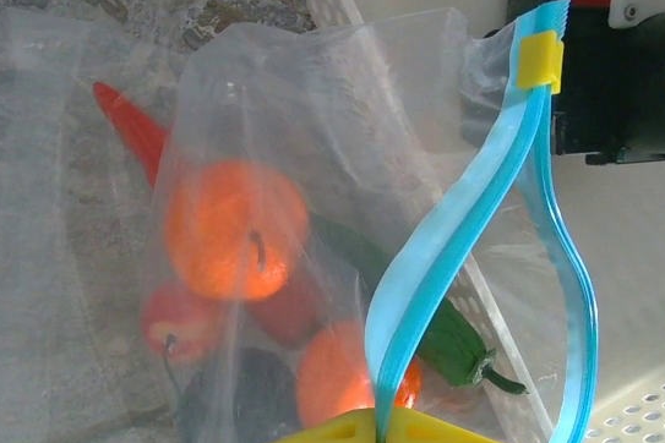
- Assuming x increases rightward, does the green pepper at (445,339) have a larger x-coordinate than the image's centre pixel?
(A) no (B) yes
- B
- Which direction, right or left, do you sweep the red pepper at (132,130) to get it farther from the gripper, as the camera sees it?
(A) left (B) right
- A
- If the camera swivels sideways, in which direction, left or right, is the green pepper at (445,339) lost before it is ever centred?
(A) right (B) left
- B
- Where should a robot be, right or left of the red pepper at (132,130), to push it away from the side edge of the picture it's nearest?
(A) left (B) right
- A
